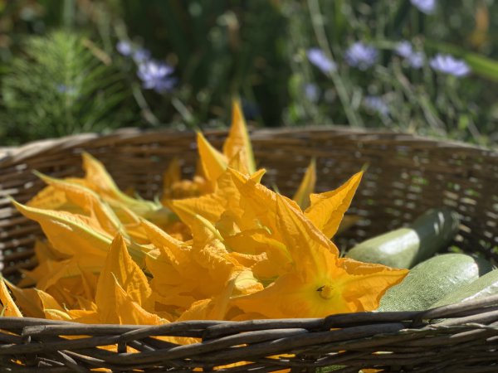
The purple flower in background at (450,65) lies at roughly 957 mm from the camera.
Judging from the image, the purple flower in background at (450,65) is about 35 mm long.
